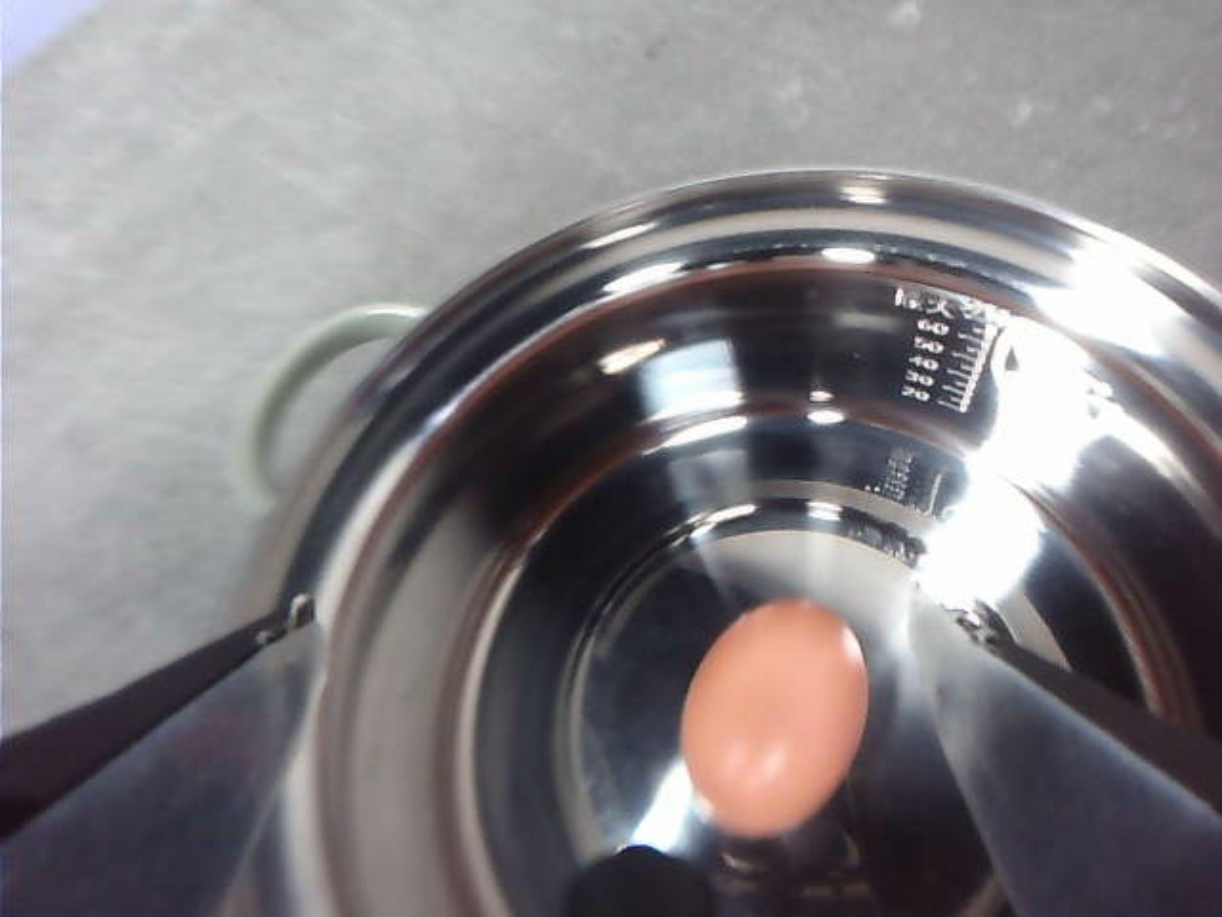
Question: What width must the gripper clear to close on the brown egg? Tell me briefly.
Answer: 0.042 m

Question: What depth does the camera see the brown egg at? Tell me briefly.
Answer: Approximately 0.203 m.

